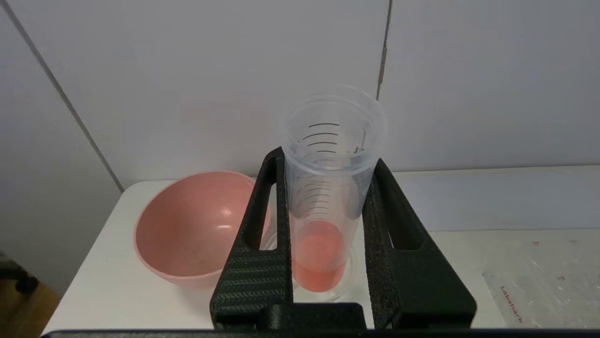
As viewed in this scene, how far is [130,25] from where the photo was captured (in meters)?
0.331

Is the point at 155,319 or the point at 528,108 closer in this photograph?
the point at 155,319

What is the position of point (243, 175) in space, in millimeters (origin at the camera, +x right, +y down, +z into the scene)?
(-66, 11, 379)

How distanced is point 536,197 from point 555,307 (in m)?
0.162

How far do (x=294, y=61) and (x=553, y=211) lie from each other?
1.297 feet

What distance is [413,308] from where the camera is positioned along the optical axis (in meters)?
0.063

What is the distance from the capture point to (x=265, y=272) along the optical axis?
7.3cm

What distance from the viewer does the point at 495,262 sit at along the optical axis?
1.166 ft

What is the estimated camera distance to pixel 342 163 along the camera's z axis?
0.093 m

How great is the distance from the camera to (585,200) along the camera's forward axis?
0.410 m

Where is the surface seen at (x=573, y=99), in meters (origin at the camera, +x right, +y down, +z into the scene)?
(0.368, -0.089, 0.399)

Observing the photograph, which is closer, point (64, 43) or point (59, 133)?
point (64, 43)

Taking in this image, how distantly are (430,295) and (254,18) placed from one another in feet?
1.096

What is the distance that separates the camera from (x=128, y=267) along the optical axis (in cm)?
38.1

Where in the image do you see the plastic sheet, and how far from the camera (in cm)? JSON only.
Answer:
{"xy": [539, 295], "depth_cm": 32.3}

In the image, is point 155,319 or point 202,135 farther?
point 202,135

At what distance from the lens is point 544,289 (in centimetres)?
32.8

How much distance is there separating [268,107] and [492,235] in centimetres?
33.2
